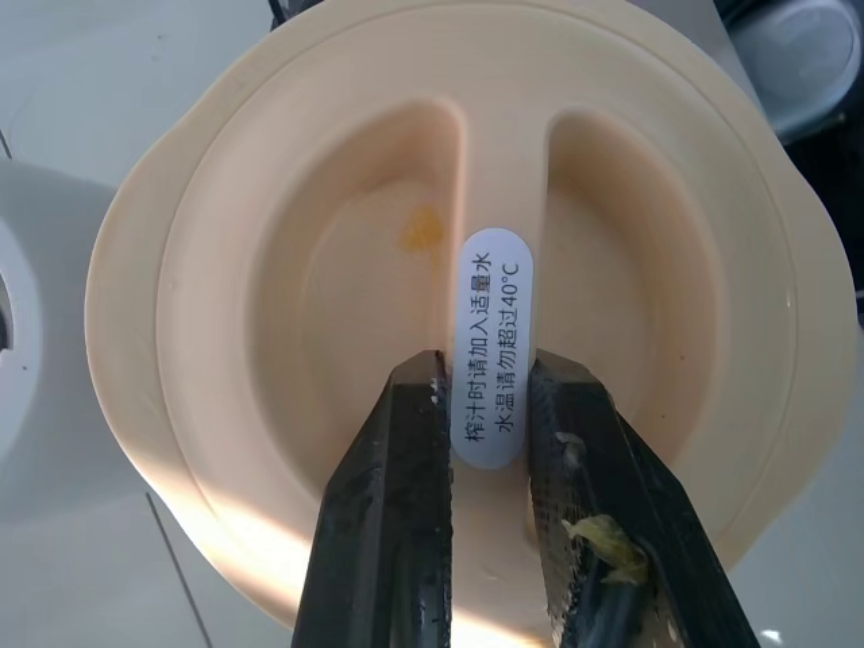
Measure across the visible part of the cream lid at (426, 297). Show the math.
True size ≈ 14.4 cm
Edge pixels: (86, 339), (839, 247)
Size in the image = √((839 - 86)² + (339 - 247)²) = 759 px
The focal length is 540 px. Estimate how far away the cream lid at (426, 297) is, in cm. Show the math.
Distance from the camera = focal length · true size / size in the image = 540 · 14.4 / 759 = 10.2 cm
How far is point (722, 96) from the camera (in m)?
0.104
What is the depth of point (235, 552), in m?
0.097
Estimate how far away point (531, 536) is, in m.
0.093
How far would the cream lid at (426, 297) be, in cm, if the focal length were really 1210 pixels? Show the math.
Distance from the camera = focal length · true size / size in the image = 1210 · 14.4 / 759 = 23.0 cm
